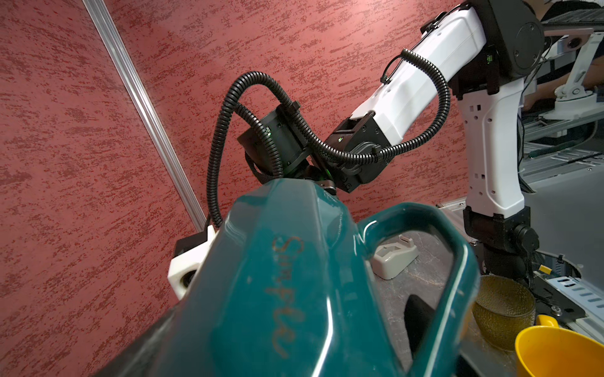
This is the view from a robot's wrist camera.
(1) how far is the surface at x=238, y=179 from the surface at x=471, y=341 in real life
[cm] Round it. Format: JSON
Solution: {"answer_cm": 68}
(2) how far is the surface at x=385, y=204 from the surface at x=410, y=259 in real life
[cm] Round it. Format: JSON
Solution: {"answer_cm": 23}
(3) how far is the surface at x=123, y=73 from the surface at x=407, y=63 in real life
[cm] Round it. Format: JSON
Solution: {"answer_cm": 77}
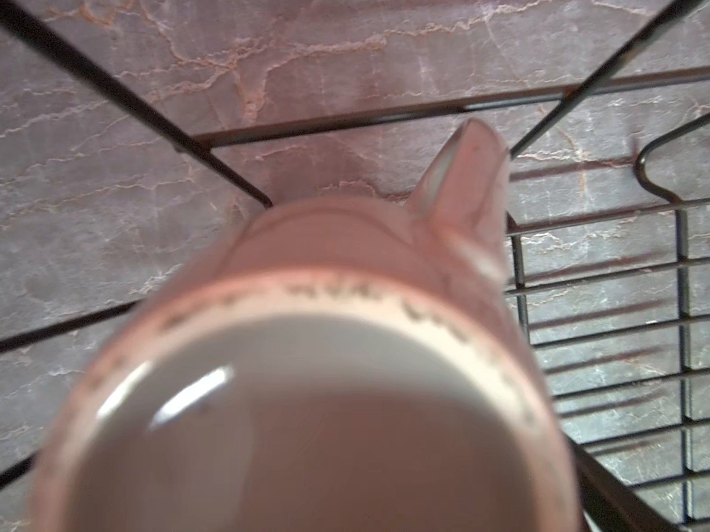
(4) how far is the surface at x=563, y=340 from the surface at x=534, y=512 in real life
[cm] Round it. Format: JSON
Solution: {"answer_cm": 14}
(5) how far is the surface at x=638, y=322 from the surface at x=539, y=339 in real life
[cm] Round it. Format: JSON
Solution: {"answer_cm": 6}
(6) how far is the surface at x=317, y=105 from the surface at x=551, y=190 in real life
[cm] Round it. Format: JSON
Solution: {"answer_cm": 13}
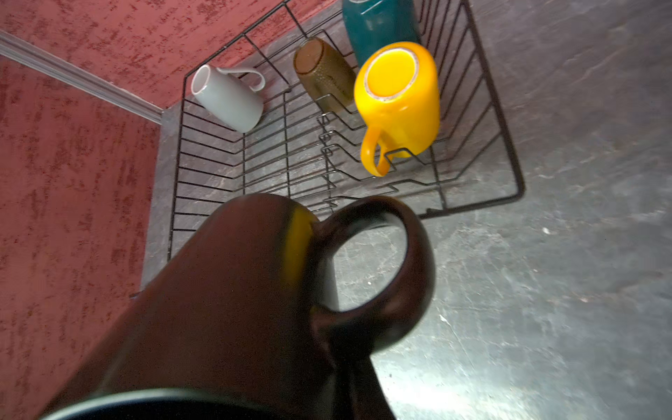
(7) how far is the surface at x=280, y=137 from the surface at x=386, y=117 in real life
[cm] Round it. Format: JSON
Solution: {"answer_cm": 28}
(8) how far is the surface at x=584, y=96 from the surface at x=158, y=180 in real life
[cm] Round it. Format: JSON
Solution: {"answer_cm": 87}
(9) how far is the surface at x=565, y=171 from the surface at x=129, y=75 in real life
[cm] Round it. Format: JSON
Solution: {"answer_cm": 92}
